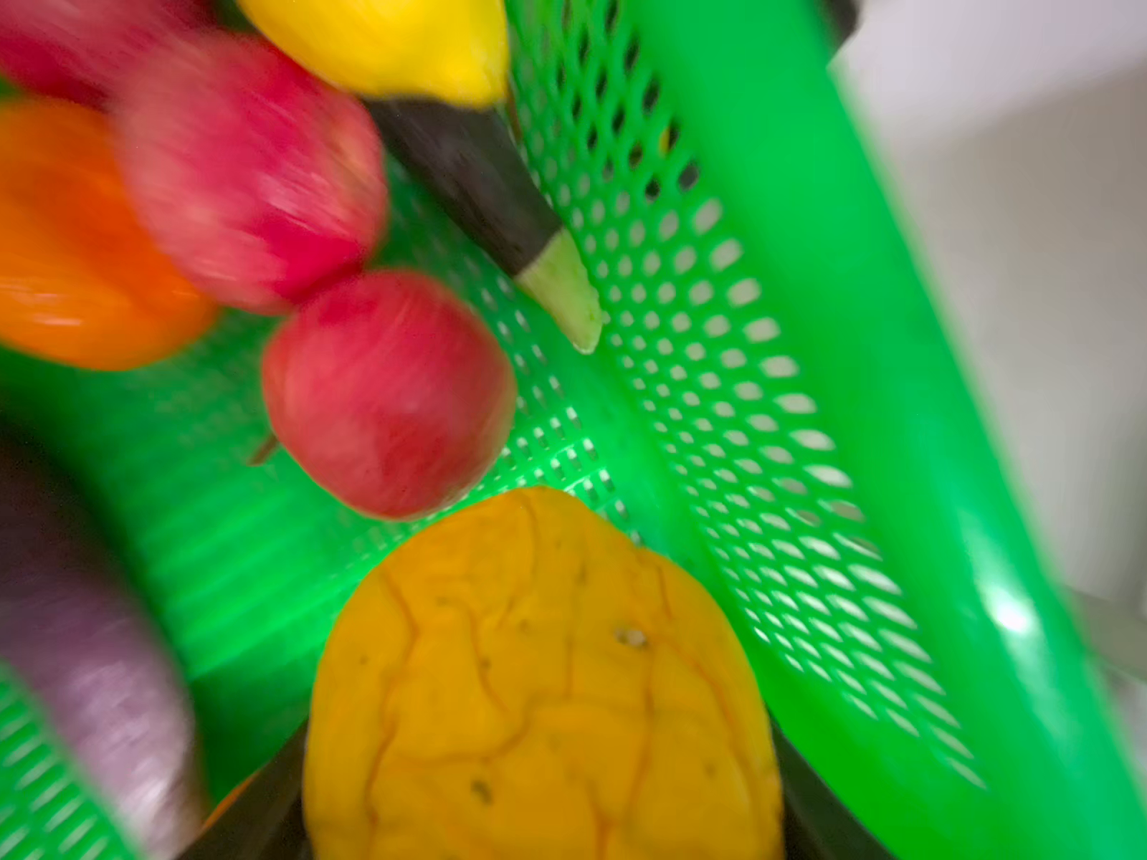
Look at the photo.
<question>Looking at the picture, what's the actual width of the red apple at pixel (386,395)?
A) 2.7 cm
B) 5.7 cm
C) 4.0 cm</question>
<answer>B)</answer>
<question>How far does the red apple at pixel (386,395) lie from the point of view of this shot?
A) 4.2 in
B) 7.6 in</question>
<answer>A)</answer>
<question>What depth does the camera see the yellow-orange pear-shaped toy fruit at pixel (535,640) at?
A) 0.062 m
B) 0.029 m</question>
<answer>A)</answer>
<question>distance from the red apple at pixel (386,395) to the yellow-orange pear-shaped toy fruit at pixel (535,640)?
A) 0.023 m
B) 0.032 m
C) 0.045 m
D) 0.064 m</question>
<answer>D)</answer>
